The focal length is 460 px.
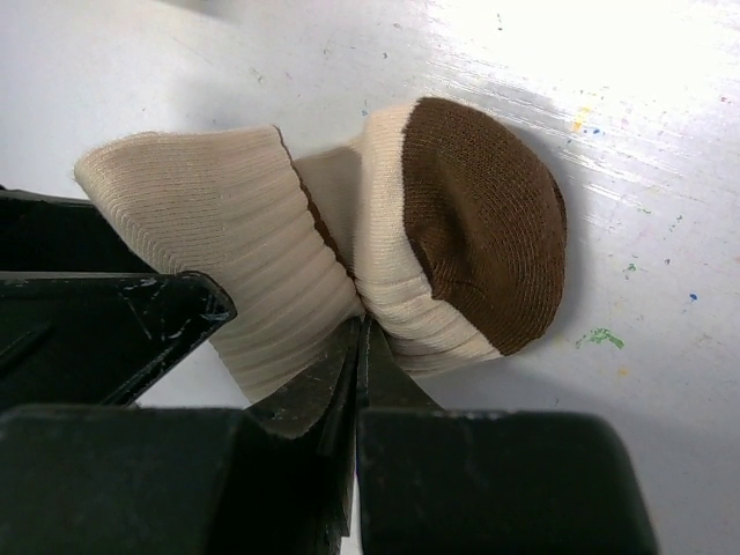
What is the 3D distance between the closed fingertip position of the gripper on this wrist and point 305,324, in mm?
27

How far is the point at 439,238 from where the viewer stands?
0.364 feet

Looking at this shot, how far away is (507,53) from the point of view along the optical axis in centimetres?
10.9

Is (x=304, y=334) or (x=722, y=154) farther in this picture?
(x=304, y=334)

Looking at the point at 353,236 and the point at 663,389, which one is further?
the point at 353,236

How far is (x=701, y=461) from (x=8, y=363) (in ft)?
0.495

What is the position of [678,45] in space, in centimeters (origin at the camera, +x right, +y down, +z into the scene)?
(5.9, -4.5, 8.8)

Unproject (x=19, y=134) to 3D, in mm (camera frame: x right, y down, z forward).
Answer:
(-298, -116, 371)

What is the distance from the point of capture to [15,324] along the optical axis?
92 millimetres

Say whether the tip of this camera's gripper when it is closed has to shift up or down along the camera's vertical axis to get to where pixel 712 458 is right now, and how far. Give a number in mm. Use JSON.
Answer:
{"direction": "down", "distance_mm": 22}

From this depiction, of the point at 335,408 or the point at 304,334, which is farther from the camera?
the point at 304,334

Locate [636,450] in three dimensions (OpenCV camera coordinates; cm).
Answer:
(6.2, 4.2, 10.8)

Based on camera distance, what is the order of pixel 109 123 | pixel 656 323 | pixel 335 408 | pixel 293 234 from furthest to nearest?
1. pixel 109 123
2. pixel 293 234
3. pixel 656 323
4. pixel 335 408

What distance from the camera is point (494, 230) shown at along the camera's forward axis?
0.102 metres

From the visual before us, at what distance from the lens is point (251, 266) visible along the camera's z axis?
11.8 centimetres

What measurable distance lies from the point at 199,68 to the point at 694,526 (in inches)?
8.87

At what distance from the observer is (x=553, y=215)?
0.101 meters

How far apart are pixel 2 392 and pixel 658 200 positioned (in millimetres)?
145

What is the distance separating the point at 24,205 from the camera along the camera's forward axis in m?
0.150

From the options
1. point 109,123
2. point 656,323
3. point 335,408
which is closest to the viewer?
point 335,408

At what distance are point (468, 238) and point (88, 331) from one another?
87mm

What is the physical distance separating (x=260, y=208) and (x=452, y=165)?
0.051 m

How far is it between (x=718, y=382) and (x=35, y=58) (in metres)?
0.417

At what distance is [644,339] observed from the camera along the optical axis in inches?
4.04

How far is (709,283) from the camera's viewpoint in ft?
0.304

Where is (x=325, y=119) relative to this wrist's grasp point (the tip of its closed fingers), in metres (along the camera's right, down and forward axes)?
(-0.013, -0.070, 0.002)

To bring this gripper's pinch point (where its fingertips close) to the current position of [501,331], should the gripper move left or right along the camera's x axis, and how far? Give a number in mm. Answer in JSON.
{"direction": "right", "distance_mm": 36}
